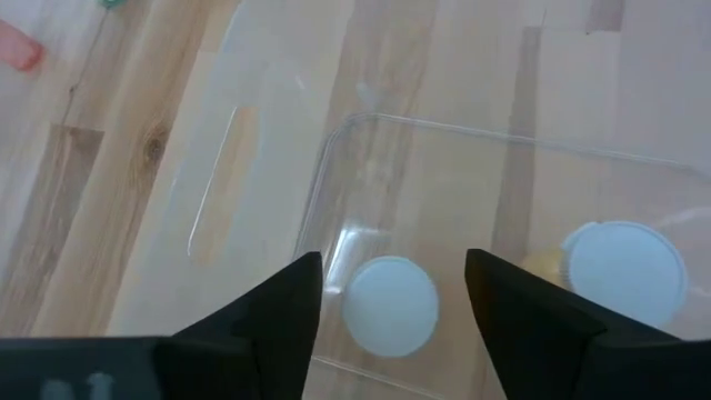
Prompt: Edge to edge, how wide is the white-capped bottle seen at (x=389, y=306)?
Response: approximately 2.6 cm

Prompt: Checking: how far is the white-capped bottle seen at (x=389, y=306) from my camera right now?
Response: approximately 9.8 cm

